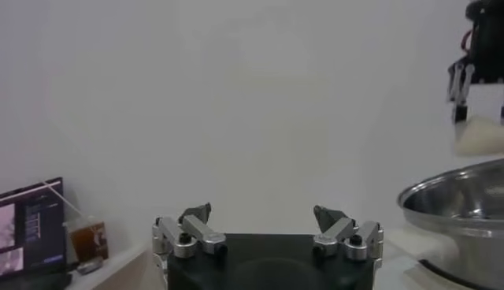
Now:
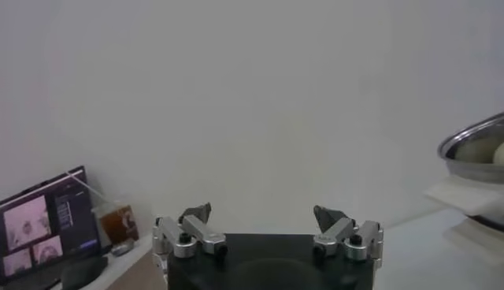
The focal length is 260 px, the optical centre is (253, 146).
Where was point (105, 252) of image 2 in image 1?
[70, 269]
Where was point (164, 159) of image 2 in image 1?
[146, 179]
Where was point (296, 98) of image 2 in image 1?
[279, 134]
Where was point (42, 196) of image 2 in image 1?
[13, 204]
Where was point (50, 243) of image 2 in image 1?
[10, 256]
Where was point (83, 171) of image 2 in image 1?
[60, 182]
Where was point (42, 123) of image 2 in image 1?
[28, 130]
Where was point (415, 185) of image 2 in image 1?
[383, 228]
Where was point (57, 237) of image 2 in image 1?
[20, 249]
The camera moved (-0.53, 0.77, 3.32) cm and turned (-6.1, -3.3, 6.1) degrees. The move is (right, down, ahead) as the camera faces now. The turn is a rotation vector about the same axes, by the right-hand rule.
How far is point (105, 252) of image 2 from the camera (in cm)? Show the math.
Match in image 1: (70, 269)
Lens distortion: small
Corrected for the turn = (70, 269) rotated by (6.1, 3.3, -6.1) degrees = (110, 249)
Shift in x = 110 − 105 = 5 px, too small to triangulate
Depth by eye ≈ 66.6 cm
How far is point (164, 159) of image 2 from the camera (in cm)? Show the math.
Match in image 1: (146, 179)
Lens distortion: small
Corrected for the turn = (146, 179) rotated by (6.1, 3.3, -6.1) degrees = (167, 161)
Shift in x = 167 − 164 = 3 px, too small to triangulate
Depth by eye ≈ 72.5 cm
